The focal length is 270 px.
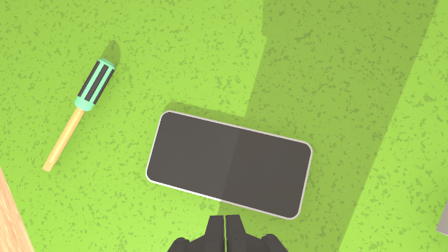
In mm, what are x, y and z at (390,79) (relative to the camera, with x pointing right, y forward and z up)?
(153, 251, 43)

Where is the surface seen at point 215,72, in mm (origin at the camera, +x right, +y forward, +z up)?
(-8, 271, 53)

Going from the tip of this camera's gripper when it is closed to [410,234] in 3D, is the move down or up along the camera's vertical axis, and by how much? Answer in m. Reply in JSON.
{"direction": "down", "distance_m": 0.028}

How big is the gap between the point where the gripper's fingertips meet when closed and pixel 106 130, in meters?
0.17

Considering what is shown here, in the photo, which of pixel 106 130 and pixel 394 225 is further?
pixel 106 130

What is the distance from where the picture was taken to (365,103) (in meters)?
0.25

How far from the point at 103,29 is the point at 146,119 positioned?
110mm

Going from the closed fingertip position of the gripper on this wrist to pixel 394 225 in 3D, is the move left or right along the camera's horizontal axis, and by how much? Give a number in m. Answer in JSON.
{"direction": "right", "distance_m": 0.146}

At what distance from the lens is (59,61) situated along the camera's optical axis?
0.29m

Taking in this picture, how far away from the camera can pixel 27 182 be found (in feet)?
0.92

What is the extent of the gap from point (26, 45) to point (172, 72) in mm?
170

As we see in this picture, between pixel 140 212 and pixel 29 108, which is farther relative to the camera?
pixel 29 108

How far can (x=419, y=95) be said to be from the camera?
24.6 cm

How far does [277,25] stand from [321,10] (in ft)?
0.15

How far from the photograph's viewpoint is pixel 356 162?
24.5 centimetres

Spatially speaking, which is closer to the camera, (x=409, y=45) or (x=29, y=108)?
(x=409, y=45)

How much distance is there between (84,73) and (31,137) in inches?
3.39

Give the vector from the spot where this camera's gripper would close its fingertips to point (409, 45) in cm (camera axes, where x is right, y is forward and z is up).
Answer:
(17.1, 8.7, 13.8)

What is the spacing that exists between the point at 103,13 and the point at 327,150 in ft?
0.89

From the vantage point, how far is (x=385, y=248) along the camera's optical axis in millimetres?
234

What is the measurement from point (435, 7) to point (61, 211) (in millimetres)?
408

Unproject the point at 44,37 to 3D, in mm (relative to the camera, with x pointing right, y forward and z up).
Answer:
(-196, 299, 97)

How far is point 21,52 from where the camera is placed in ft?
0.98

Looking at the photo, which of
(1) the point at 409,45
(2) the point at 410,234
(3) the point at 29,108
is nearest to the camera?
(2) the point at 410,234

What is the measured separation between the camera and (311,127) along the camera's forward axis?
0.832 feet

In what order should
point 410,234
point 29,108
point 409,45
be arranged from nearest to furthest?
1. point 410,234
2. point 409,45
3. point 29,108

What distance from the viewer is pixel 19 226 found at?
1.20 metres
